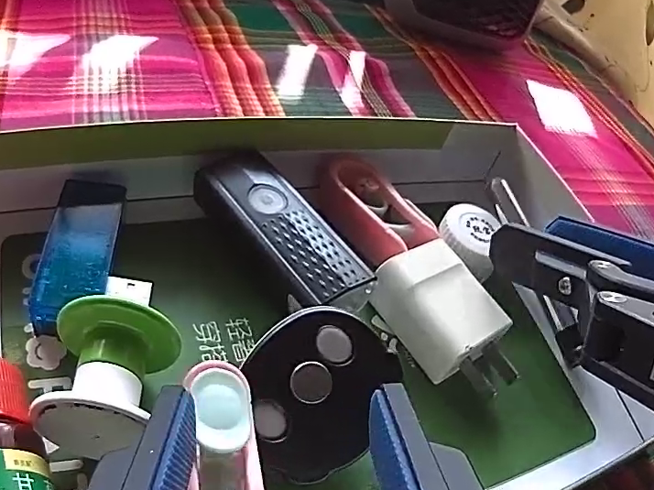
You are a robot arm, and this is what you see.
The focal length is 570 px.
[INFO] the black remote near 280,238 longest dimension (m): 0.07
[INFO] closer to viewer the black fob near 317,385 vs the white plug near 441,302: black fob
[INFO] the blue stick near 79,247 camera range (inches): 6
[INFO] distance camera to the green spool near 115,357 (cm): 13
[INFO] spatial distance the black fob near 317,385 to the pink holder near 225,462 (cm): 3
